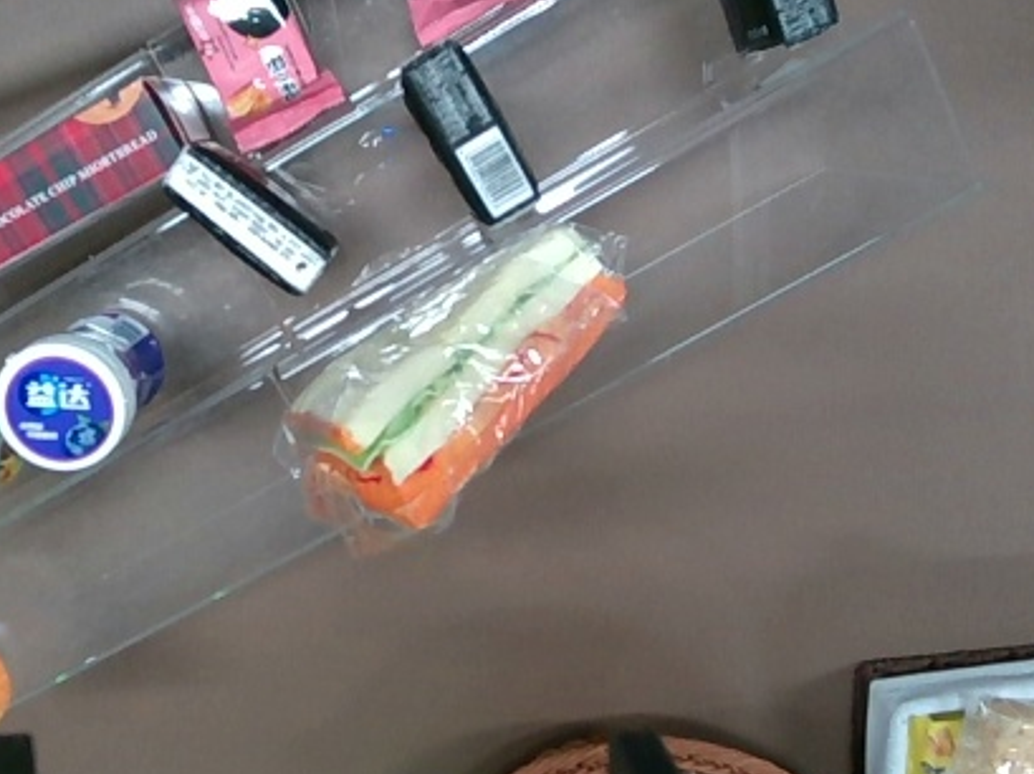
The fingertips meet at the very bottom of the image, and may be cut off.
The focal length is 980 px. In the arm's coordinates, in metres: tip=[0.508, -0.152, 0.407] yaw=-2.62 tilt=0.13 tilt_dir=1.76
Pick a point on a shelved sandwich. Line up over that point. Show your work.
Shelved sandwich: at (461, 373)
Spot straight below the gripper: (384, 451)
Error right in the image ≈ 0.025 m
Error up in the image ≈ 0.018 m
Image right, in the arm's axes = (cos(yaw), sin(yaw)) = (cos(-2.62), sin(-2.62)) = (-0.867, -0.498)
Image up, in the arm's axes = (-sin(yaw), cos(yaw)) = (0.498, -0.867)
Move = error right × image right + error up × image up = 0.025 × (-0.867, -0.498) + 0.018 × (0.498, -0.867) = (-0.013, -0.028) m
Goal = tip + move = (0.508, -0.152) + (-0.013, -0.028) = (0.495, -0.180) m
Length of the move = √((-0.013)² + (-0.028)²) = 0.031 m
Lined up before moving (within 0.02 m)? 0.031 ≥ 0.02, so no
